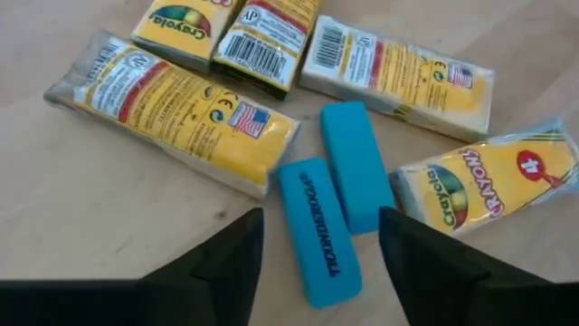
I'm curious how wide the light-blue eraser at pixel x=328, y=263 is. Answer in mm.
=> 21
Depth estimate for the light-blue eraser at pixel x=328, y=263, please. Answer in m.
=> 0.106
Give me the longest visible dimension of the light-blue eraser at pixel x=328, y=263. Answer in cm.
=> 5.3
